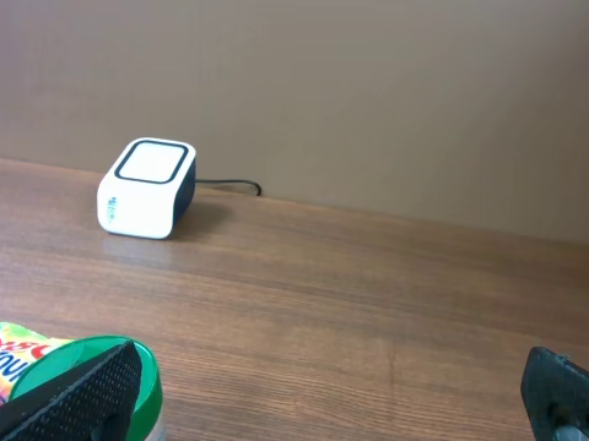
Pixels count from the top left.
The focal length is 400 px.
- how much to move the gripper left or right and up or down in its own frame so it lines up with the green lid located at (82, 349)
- The sideways and vertical offset from the gripper's axis to the green lid located at (82, 349) is 13.2 centimetres left and 7.9 centimetres down.
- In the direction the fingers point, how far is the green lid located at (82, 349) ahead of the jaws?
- The green lid located at (82, 349) is 8.9 centimetres ahead.
